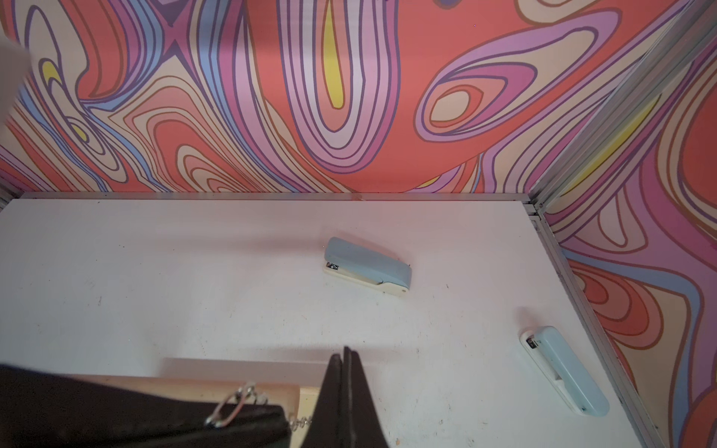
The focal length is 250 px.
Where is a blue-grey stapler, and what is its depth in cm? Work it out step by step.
Pixel: (354, 263)
Endpoints: (324, 253), (410, 281)
Size in pixels = sqrt((410 - 324)^2 + (281 - 253)^2) = 90 px
Physical size: about 14.4 cm
Depth = focal length * physical size / size in pixels = 250 * 14.4 / 90 = 40.0 cm
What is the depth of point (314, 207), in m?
0.533
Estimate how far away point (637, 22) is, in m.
0.337
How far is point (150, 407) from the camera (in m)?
0.068
